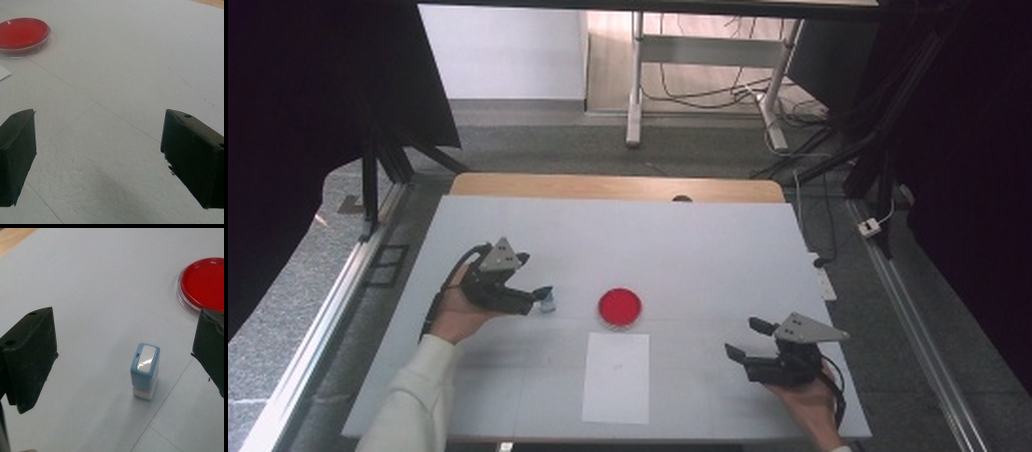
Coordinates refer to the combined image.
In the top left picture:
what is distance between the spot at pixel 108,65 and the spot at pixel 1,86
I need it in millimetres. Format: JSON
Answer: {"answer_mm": 119}
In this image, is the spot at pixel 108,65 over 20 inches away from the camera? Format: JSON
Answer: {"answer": false}
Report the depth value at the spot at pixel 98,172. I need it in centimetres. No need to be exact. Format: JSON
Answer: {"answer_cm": 14}
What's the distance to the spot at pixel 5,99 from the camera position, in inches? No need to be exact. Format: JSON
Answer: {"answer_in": 7}
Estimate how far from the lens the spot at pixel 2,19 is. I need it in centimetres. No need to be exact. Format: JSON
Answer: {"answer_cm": 29}
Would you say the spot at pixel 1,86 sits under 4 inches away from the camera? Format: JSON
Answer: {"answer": false}
